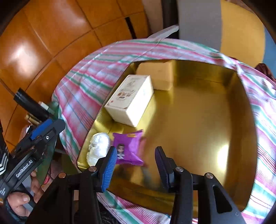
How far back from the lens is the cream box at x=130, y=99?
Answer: Looks like 0.174 metres.
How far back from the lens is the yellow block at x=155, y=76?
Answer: Looks like 0.205 metres.
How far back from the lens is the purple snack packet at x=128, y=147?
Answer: Looks like 0.151 metres.
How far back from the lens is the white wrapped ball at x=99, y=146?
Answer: Looks like 0.165 metres.
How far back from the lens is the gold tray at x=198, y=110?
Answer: Looks like 0.186 metres.
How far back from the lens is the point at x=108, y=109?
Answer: Looks like 0.188 metres.
